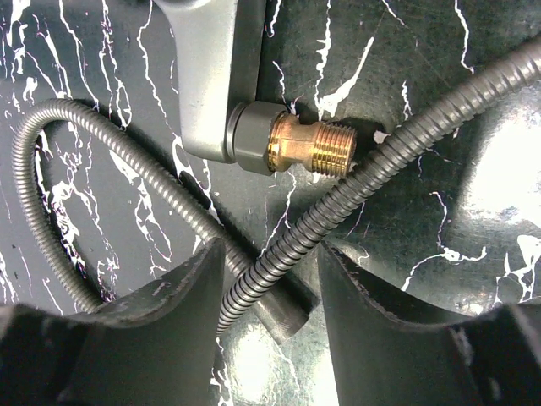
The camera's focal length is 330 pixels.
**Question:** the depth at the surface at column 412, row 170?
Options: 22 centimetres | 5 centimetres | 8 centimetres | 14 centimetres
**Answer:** 14 centimetres

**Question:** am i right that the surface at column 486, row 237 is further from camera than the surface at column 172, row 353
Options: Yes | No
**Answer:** Yes

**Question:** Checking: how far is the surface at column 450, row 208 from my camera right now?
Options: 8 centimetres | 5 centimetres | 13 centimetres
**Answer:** 13 centimetres

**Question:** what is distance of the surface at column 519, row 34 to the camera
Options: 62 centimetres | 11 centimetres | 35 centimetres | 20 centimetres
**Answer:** 11 centimetres

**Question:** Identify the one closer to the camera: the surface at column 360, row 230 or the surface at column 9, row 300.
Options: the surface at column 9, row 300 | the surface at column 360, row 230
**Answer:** the surface at column 360, row 230

